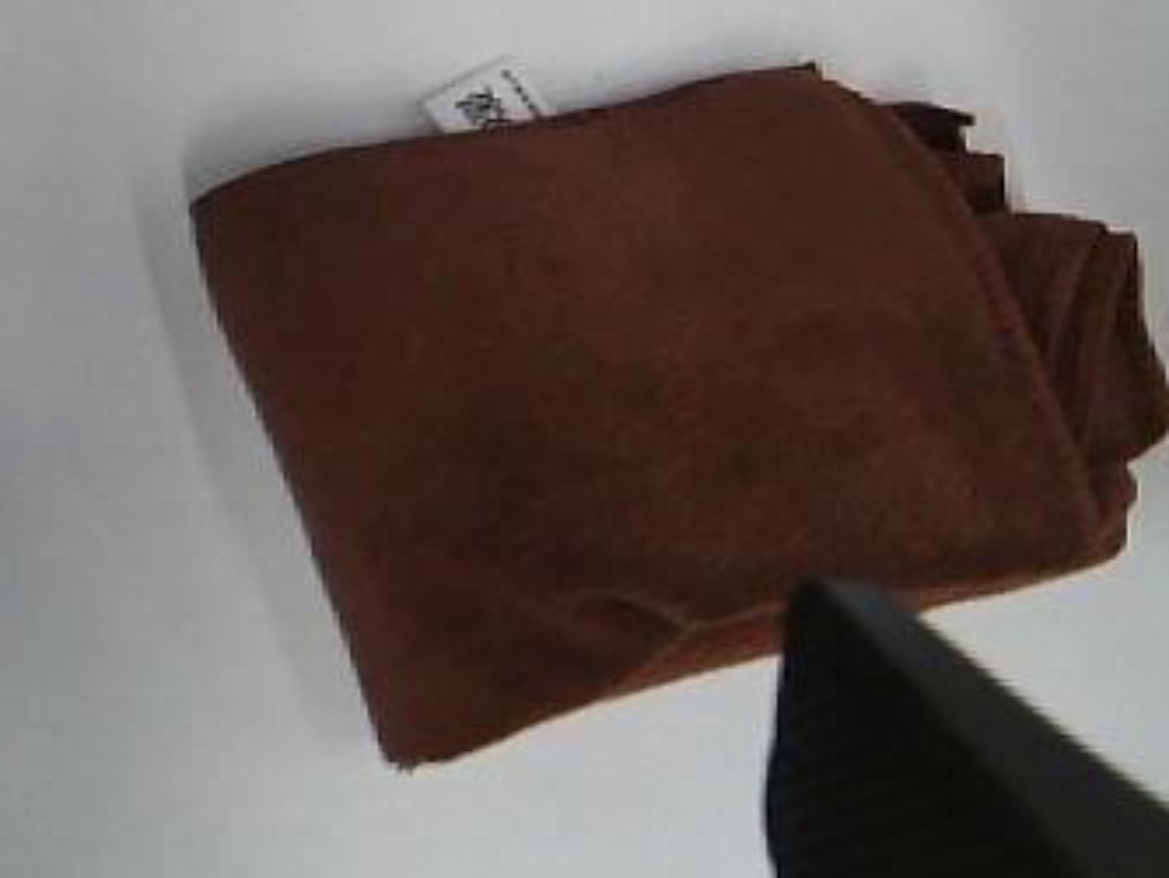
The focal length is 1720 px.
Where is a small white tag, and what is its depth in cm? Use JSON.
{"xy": [488, 96], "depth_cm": 36.5}
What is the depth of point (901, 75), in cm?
39.1
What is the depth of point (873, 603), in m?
0.11
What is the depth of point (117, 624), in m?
0.34
